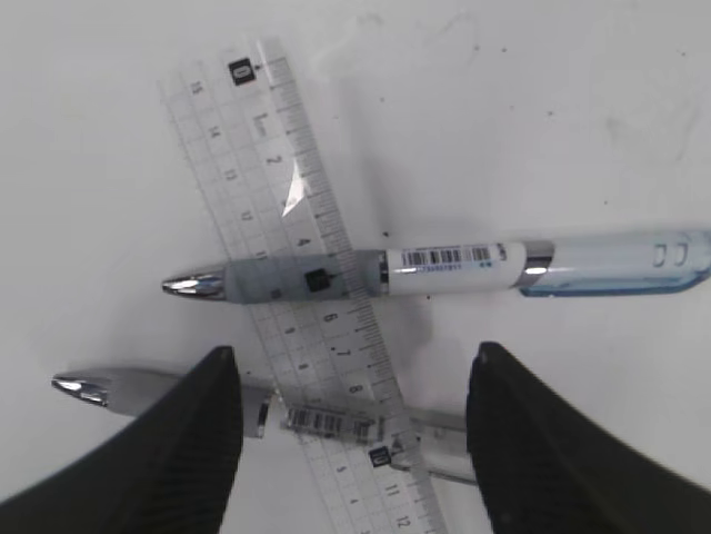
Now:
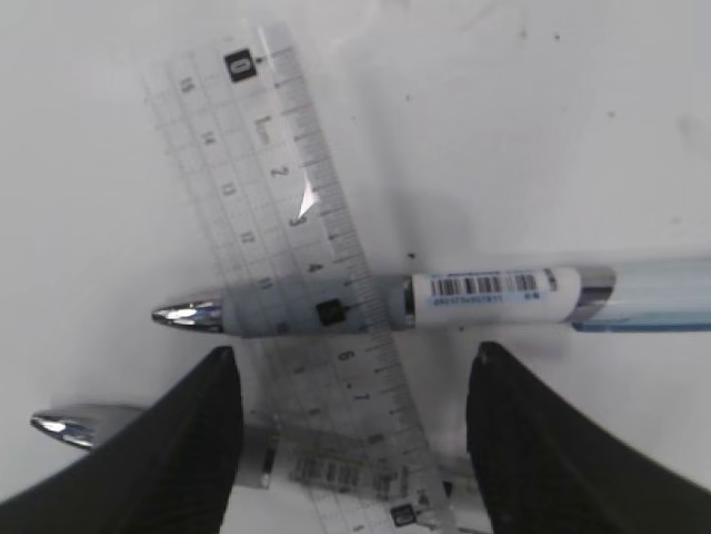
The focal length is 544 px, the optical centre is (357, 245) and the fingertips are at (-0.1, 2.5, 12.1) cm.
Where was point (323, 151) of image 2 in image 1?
[311, 143]
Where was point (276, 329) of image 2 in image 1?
[270, 296]
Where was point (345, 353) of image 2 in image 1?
[330, 315]
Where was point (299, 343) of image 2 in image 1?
[290, 307]
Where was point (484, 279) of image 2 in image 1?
[447, 252]
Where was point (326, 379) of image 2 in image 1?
[313, 338]
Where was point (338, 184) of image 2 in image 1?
[323, 170]
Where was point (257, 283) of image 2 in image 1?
[254, 255]
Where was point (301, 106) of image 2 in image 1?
[292, 105]
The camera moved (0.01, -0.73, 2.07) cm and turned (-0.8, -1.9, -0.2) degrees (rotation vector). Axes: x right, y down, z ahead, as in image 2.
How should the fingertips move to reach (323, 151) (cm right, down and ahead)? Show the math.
Match in image 1: (311, 143)
Lens distortion: small
With the camera's turn undone = (311, 143) rotated by (0.8, 1.9, 0.2) degrees = (329, 135)
Disparity in y = 135 − 151 = -16 px
Pixels from centre = 135 − 245 = -110 px
Depth = (focal length × move down − pixels from centre × move ahead) / disparity = (544 × (-0.73) − (-110) × 2.07) / (-16) = (-397.12 − (-227.7)) / (-16) = -169.42 / (-16) = 10.6 cm
Right of the camera = (x − centre x) × depth / focal length = (323 − 357) × 10.6 / 544 = -0.7 cm
Down from the camera = (y − centre y) × depth / focal length = (151 − 245) × 10.6 / 544 = -1.8 cm
Offset = (right, down, depth) − fingertips = (-0.7, -1.8, 10.6) − (-0.1, 2.5, 12.1) = (-0.6, -4.3, -1.5) cm
Between the fingers? no
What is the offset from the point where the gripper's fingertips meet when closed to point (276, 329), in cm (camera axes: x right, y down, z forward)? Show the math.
Match in image 1: (270, 296)
Lens distortion: small
With the camera's turn undone = (270, 296) rotated by (0.8, 1.9, 0.2) degrees = (288, 288)
Disparity in y = 288 − 329 = -41 px
Pixels from centre = 288 − 245 = 43 px
Depth = (focal length × move down − pixels from centre × move ahead) / disparity = (544 × (-0.73) − 43 × 2.07) / (-41) = (-397.12 − 89.01) / (-41) = -486.13 / (-41) = 11.9 cm
Right of the camera = (x − centre x) × depth / focal length = (276 − 357) × 11.9 / 544 = -1.8 cm
Down from the camera = (y − centre y) × depth / focal length = (329 − 245) × 11.9 / 544 = 1.8 cm
Offset = (right, down, depth) − fingertips = (-1.8, 1.8, 11.9) − (-0.1, 2.5, 12.1) = (-1.7, -0.7, -0.2) cm
Between the fingers? yes
